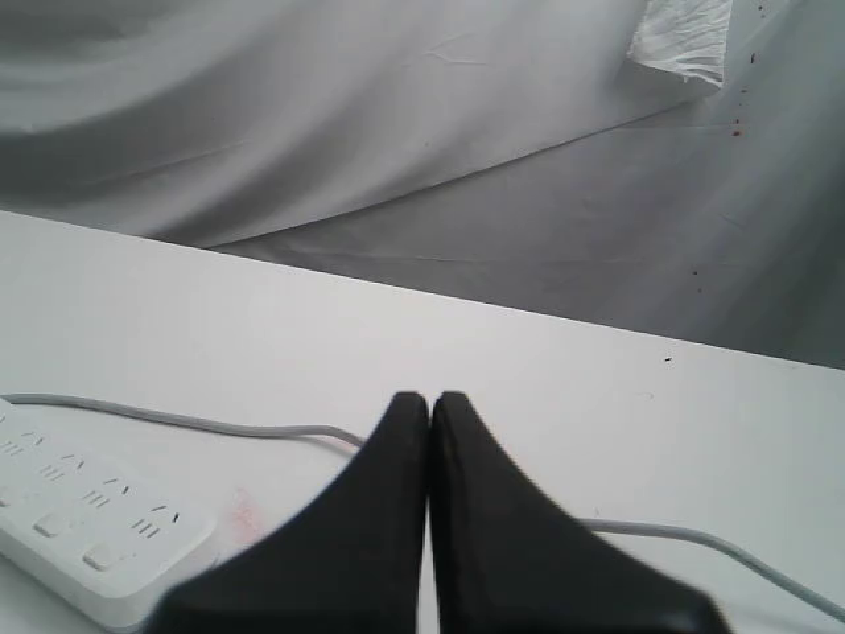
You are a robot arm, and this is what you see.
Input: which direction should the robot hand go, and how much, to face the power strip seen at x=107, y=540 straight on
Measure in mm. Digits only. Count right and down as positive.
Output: -166, +173
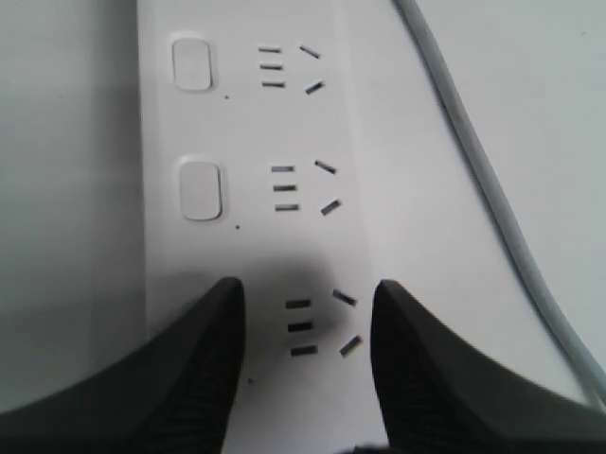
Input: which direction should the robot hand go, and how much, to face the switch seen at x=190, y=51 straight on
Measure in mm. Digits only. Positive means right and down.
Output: -34, -68
